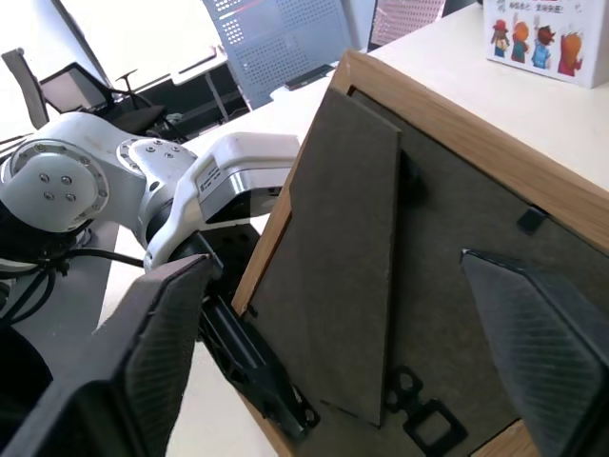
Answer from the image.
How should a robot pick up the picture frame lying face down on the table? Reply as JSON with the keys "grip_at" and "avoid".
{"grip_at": "the rigid outer edge of the frame", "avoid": "pulling on the hinged stand flap or the small black hanger on the back"}
Which is nearer to the camera, would you say: the point at (225, 357) or the point at (600, 208)? Reply in plain English.
Comparing the point at (225, 357) with the point at (600, 208), the nearer to the camera is the point at (600, 208).
Given 9 centimeters, is the fold-out stand at (332, 276) nearer the camera than that?
no
What is the range offset of the point at (391, 355) behind the point at (148, 395)? Reply in plain English.
How much farther the point at (391, 355) is than the point at (148, 395) from the camera: 6.6 centimeters.
How far away from the viewer does the point at (389, 365) sit? Reply in plain English.
The camera sees the point at (389, 365) at a depth of 13.1 centimeters.
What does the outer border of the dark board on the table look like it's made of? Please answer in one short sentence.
It looks like it's made of light brown wood.
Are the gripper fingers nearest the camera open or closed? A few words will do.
Open, with a wide gap
